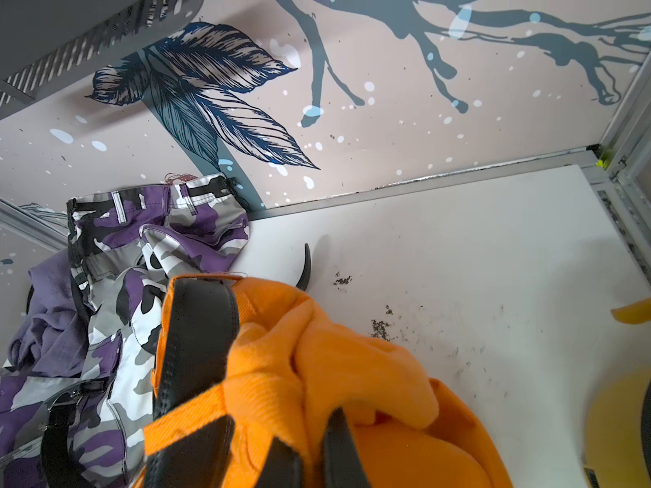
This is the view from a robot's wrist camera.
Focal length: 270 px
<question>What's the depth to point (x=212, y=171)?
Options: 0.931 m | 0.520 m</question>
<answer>0.520 m</answer>
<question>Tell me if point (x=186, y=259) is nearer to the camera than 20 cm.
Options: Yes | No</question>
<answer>No</answer>
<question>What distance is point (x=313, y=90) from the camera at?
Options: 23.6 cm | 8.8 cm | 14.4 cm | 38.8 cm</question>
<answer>38.8 cm</answer>
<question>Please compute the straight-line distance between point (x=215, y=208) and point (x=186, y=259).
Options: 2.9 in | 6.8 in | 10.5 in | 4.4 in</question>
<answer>4.4 in</answer>
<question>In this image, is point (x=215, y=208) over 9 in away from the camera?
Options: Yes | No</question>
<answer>Yes</answer>
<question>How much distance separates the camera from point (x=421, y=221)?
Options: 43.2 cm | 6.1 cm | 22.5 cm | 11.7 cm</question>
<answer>43.2 cm</answer>
